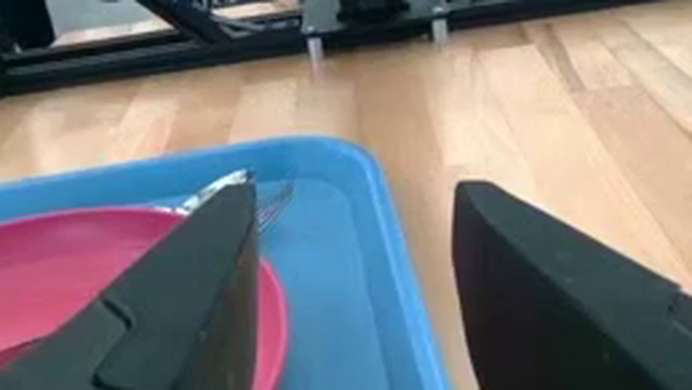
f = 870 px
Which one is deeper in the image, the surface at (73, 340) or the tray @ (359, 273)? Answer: The tray @ (359, 273).
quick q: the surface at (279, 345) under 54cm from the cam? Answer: Yes.
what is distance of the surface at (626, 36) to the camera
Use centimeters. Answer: ~68.3cm.
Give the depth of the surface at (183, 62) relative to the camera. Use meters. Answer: ~0.773m.
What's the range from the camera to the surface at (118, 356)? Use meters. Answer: ~0.064m.
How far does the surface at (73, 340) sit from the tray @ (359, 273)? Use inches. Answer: ~15.0in.
